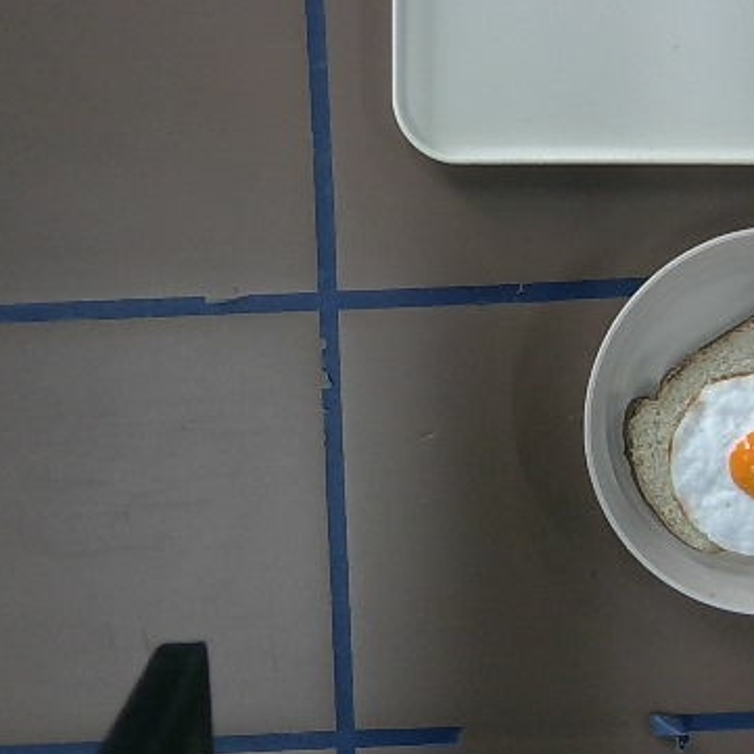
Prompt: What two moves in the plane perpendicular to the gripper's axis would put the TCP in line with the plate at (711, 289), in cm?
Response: right: 13.2 centimeters; up: 3.5 centimeters

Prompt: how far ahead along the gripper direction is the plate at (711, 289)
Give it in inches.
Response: 13.4 inches

